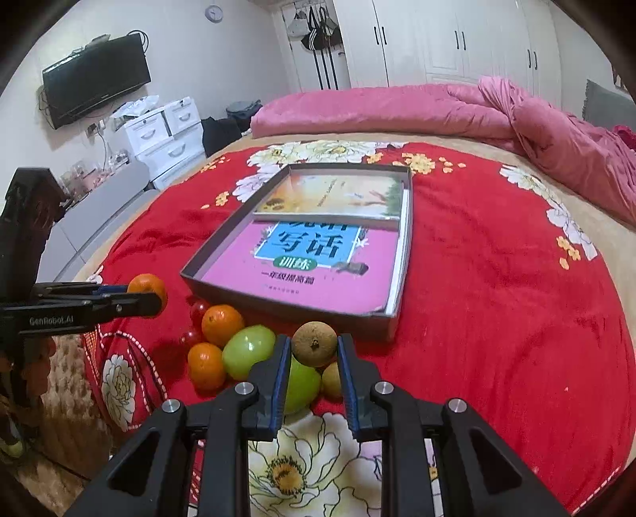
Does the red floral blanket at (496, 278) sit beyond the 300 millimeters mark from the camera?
No

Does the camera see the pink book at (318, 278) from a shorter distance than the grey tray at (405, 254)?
No

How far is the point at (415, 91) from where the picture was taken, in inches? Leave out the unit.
32.2

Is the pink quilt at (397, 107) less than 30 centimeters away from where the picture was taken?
No

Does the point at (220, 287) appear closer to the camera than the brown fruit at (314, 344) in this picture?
No

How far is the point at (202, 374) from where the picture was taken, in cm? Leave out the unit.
17.6

